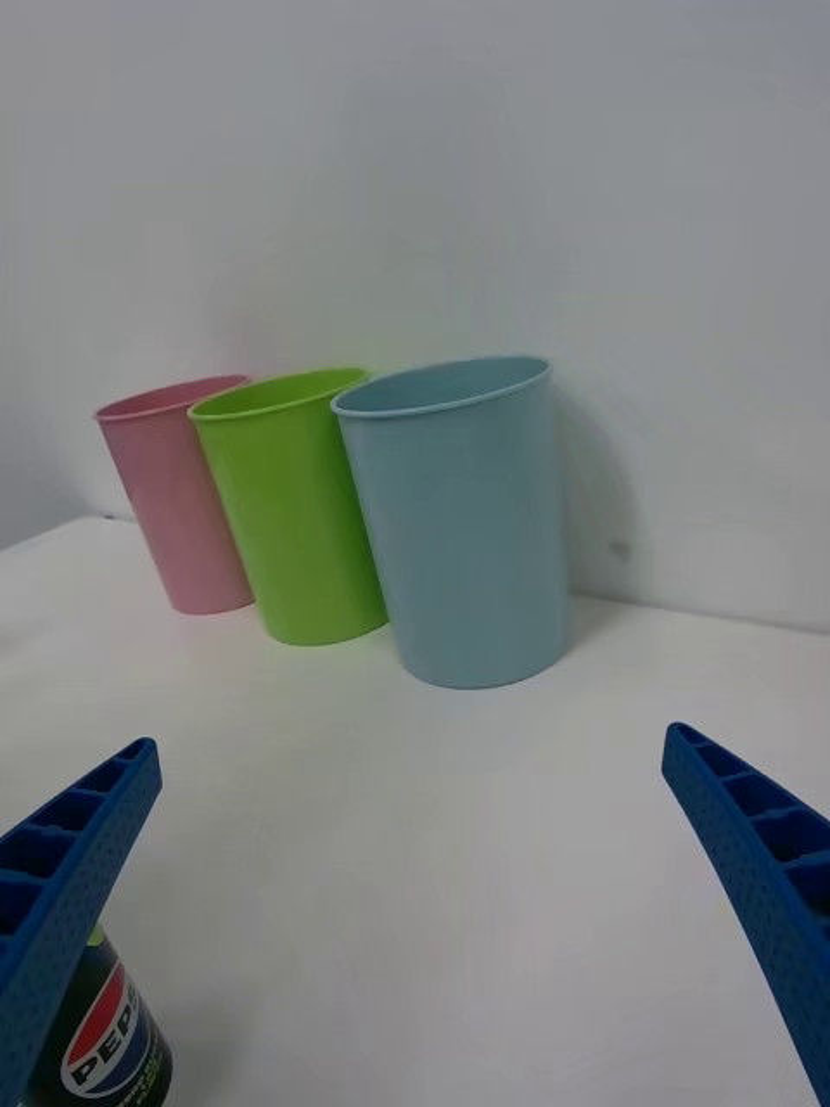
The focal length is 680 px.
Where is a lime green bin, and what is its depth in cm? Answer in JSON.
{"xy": [296, 504], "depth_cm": 57.4}
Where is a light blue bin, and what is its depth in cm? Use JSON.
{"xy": [462, 516], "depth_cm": 46.4}
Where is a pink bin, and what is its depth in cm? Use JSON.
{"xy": [173, 493], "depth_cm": 67.5}
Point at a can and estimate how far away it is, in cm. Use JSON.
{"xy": [118, 1045], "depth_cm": 26.9}
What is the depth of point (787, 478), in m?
0.478
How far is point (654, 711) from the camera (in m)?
0.464
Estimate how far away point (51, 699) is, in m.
0.629
